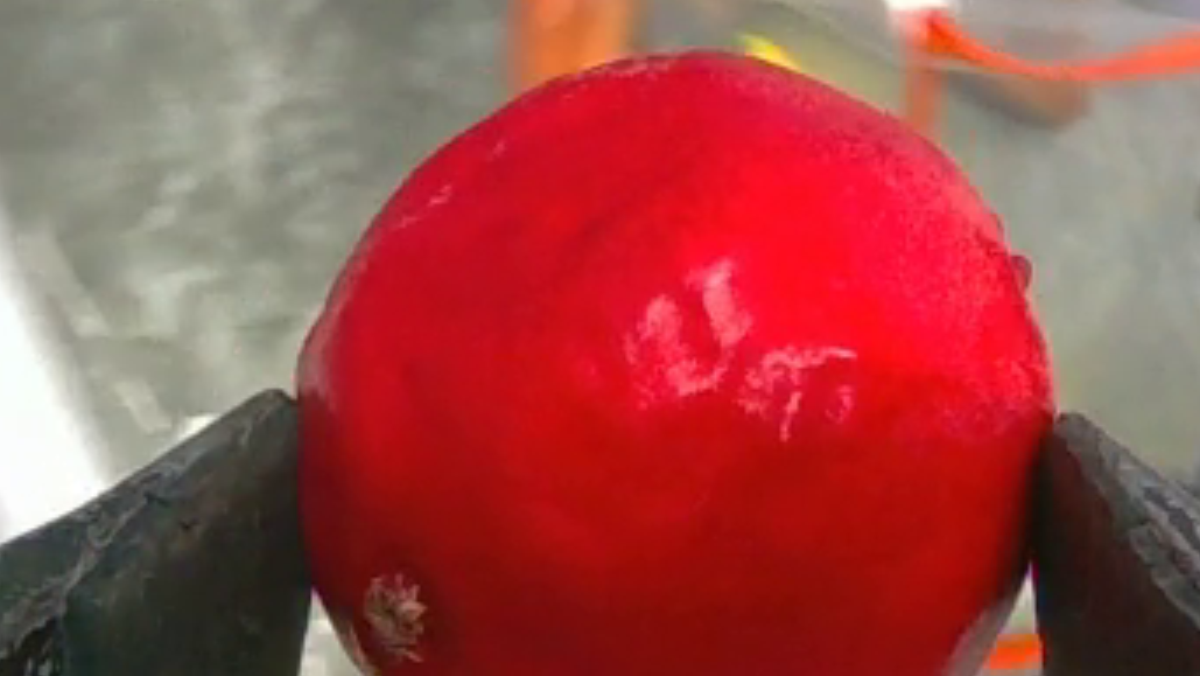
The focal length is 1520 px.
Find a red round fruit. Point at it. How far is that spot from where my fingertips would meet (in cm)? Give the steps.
Where the fingertips would meet: at (679, 429), depth ≈ 14.9 cm
Red round fruit: at (673, 383), depth ≈ 11.8 cm
Ahead = object depth - fingertip depth = 11.8 - 14.9 = -3.1 cm
Right of the fingertips ≈ 0.1 cm
Down from the fingertips ≈ -0.7 cm
Straight-line distance = √(ahead² + right² + down²) = √((-3.1)² + 0.1² + (-0.7)²) = 3.2 cm
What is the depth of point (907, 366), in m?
0.124
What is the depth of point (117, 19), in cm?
40.1
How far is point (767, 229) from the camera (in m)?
0.124
